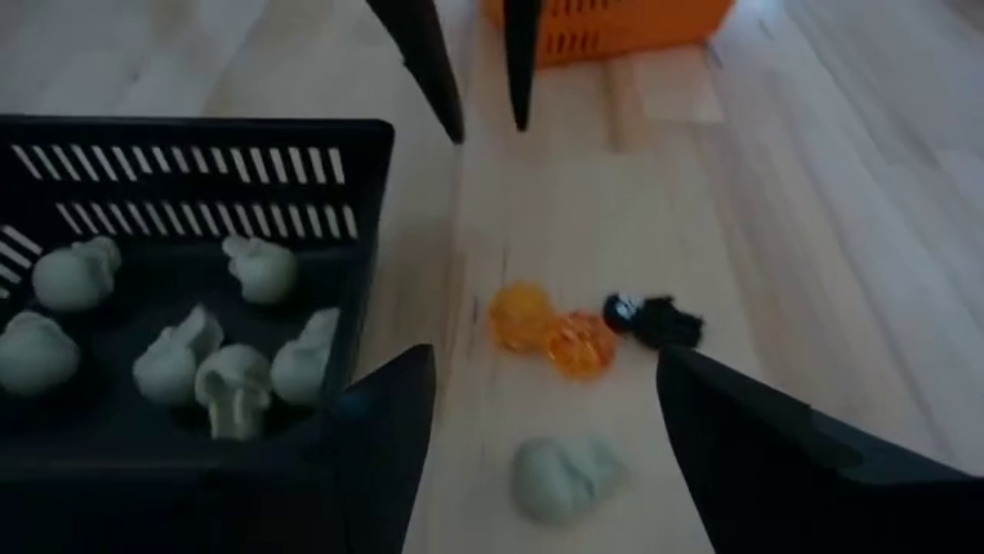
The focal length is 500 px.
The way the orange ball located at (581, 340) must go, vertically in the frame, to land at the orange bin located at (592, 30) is up.
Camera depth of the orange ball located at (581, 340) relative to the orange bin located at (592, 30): closer.
